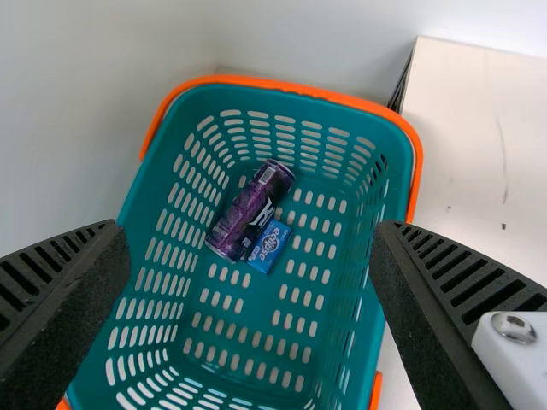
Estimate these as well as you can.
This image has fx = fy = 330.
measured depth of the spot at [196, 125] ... 39.6 cm
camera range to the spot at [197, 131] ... 40.3 cm
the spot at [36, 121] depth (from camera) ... 31.8 cm
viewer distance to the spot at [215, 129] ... 42.8 cm
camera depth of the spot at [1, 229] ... 31.9 cm
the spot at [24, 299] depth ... 7.6 cm
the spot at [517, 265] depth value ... 33.7 cm
